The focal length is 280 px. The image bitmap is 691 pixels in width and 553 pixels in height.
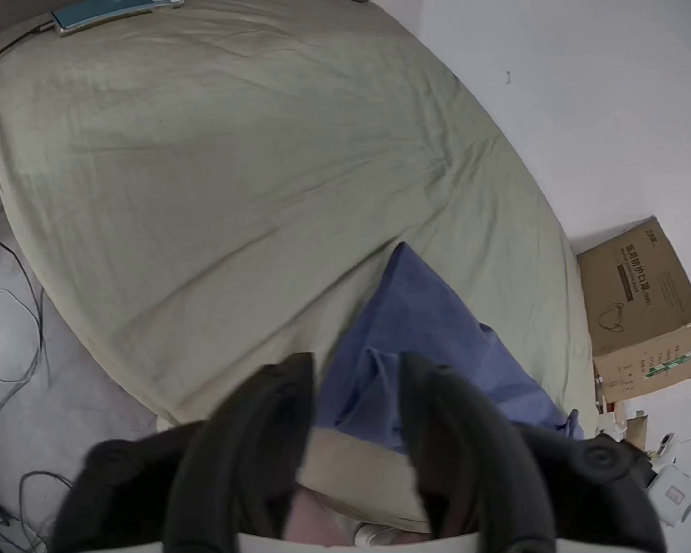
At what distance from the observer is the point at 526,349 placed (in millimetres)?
358

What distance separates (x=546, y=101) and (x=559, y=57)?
0.186 m

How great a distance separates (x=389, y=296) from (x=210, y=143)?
176 mm

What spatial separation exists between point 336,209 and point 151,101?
0.581ft

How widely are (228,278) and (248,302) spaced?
0.018 metres

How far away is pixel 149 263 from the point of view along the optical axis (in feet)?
0.420

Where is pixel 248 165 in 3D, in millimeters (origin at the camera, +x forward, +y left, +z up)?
(184, 73, 80)

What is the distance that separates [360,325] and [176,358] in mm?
119

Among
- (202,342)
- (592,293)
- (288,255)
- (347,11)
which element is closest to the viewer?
(202,342)

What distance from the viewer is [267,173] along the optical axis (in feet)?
0.632

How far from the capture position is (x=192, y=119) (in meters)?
0.165

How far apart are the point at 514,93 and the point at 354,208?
3.285 feet

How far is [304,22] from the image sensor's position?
312 millimetres

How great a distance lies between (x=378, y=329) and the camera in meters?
0.190

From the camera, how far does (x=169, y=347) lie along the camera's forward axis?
0.404 feet

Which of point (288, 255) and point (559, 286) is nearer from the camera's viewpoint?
point (288, 255)

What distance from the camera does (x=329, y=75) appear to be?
0.948 ft

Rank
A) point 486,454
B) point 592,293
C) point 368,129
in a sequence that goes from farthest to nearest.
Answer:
point 592,293 → point 368,129 → point 486,454

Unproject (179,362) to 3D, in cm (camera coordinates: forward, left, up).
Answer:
(12.4, 8.6, -4.7)

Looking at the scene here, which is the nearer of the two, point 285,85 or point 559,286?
point 285,85

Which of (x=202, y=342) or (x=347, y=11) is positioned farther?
(x=347, y=11)

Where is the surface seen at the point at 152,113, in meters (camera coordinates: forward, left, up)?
(0.145, 0.145, 0.113)

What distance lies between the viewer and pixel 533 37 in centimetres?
54.6
